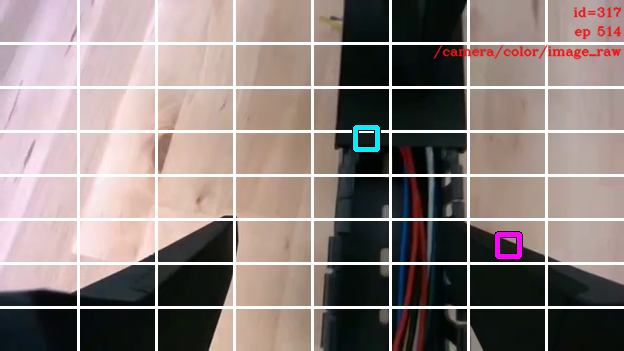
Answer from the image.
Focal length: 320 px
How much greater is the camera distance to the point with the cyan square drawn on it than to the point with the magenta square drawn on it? Roughly 3.9 cm.
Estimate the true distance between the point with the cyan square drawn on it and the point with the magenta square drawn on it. Roughly 6.0 cm.
